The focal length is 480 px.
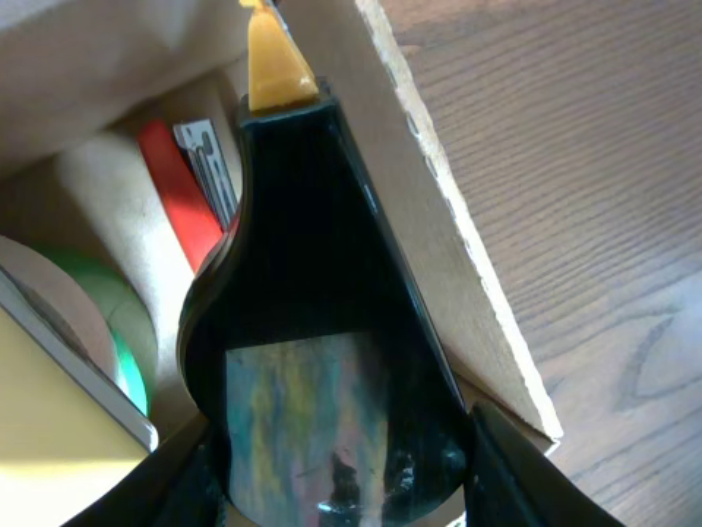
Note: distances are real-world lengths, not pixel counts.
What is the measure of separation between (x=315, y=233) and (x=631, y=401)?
11.09 inches

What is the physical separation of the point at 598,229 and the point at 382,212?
21.9 cm

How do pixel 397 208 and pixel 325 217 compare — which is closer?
pixel 325 217

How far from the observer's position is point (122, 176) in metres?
0.168

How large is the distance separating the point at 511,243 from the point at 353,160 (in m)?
0.185

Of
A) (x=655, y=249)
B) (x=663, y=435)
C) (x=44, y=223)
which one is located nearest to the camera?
(x=44, y=223)

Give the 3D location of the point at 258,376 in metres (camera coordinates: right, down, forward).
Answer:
(-0.015, 0.018, 0.075)

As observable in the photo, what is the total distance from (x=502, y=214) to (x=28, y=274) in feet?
0.623

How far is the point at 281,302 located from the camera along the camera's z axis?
2.75 inches

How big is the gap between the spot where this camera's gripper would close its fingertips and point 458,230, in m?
0.050

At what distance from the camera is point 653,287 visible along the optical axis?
26.7 centimetres

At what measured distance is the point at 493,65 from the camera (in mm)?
211

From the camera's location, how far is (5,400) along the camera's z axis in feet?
0.277

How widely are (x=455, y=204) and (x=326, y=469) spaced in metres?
0.058

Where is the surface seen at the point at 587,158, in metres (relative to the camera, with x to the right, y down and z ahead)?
(0.117, -0.052, 0.237)

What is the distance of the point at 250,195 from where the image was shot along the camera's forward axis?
62 mm

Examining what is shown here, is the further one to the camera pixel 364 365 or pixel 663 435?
pixel 663 435

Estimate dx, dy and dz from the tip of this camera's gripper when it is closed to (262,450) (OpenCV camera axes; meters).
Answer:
(-0.011, -0.002, -0.015)

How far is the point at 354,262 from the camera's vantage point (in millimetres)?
68

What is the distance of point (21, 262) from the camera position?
106mm

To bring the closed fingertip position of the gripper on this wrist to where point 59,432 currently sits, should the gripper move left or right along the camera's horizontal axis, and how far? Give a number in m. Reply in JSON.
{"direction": "left", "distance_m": 0.052}

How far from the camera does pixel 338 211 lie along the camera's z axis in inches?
2.52

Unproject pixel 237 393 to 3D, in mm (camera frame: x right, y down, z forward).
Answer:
(-18, 21, 76)

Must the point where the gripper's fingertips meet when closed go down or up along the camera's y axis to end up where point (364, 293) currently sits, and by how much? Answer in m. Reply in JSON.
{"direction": "up", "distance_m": 0.030}

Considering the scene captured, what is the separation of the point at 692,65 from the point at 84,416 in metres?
0.310

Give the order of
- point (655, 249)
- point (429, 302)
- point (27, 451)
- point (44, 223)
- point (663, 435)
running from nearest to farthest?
1. point (27, 451)
2. point (429, 302)
3. point (44, 223)
4. point (655, 249)
5. point (663, 435)

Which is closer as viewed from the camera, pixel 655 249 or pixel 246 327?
pixel 246 327
